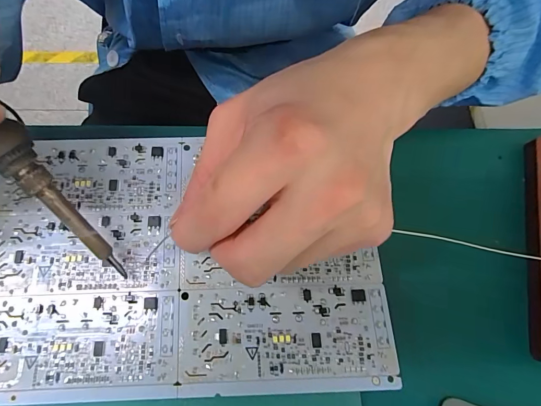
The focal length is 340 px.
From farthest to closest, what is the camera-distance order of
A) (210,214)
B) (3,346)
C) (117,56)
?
(117,56) > (3,346) > (210,214)

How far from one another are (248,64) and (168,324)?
312 millimetres

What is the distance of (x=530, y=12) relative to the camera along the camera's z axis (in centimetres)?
20.2

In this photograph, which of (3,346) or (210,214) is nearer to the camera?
(210,214)

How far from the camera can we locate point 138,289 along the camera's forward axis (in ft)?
0.548

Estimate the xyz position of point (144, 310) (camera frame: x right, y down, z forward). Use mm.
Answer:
(-63, 54, 164)

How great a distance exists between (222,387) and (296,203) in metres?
0.101

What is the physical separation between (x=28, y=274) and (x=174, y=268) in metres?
0.075

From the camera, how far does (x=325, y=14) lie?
0.978ft

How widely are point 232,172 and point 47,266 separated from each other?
0.119m

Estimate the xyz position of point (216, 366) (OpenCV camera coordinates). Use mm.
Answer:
(-26, 78, 161)

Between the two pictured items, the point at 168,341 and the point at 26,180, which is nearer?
the point at 26,180

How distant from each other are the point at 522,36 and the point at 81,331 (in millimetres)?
289

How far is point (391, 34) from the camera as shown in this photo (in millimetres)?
163

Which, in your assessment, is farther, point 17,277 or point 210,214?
point 17,277

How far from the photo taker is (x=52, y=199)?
135 mm

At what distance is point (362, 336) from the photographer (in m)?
0.173

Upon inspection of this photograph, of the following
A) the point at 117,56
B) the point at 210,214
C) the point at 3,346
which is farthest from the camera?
the point at 117,56

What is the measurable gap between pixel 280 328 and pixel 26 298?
0.129m

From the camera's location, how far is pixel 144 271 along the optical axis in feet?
0.559

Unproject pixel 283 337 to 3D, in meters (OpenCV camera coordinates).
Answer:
(0.005, 0.066, 0.169)

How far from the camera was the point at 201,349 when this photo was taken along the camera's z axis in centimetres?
16.3

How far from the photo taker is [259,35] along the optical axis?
308 mm
